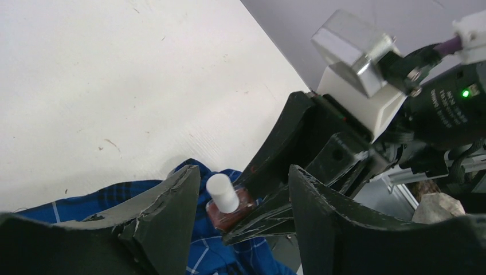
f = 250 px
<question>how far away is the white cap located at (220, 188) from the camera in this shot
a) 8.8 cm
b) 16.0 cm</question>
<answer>b) 16.0 cm</answer>
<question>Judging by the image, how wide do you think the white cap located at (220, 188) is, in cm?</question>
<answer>1.5 cm</answer>
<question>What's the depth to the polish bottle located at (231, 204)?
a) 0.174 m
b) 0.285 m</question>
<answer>a) 0.174 m</answer>
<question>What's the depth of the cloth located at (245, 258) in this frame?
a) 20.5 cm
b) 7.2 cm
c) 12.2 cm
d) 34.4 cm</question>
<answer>d) 34.4 cm</answer>
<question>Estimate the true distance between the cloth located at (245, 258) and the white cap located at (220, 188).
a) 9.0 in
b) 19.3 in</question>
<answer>a) 9.0 in</answer>
